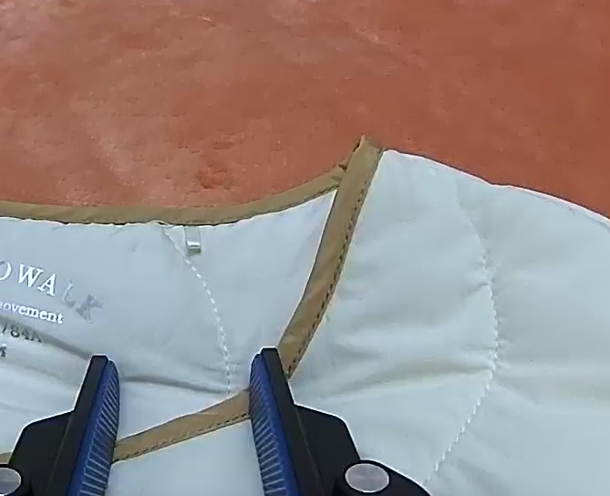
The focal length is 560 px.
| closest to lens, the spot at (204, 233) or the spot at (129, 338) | the spot at (129, 338) |
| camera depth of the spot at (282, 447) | 88 millimeters |
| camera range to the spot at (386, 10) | 211 millimeters |
